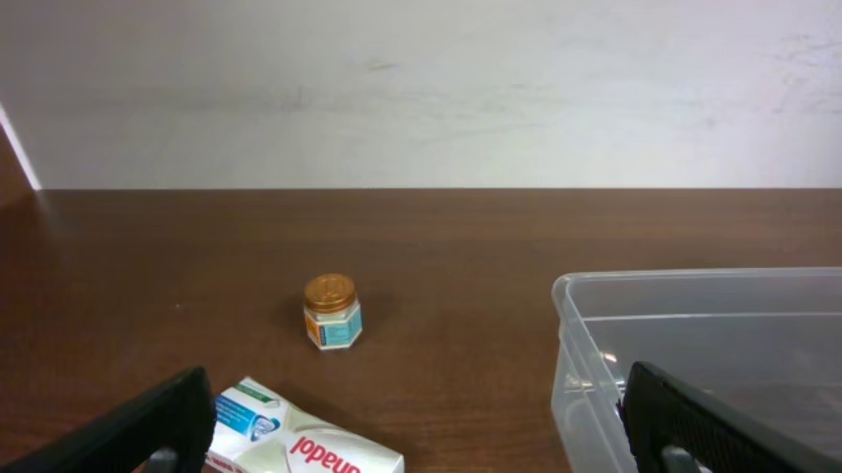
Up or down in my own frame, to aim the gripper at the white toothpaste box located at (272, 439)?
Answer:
down
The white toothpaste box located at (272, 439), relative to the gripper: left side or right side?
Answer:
left
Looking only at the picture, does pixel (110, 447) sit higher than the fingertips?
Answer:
No.
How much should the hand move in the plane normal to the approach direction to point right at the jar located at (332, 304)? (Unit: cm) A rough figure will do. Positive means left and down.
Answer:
(7, 12)
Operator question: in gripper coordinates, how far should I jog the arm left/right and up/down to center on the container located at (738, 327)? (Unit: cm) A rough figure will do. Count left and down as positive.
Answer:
(-22, 11)
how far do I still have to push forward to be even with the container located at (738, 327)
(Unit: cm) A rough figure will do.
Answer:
16
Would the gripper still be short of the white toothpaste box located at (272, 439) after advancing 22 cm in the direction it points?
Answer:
No.
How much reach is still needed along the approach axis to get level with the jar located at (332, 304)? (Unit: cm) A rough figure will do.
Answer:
20
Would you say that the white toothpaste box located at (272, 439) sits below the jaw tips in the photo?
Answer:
Yes.
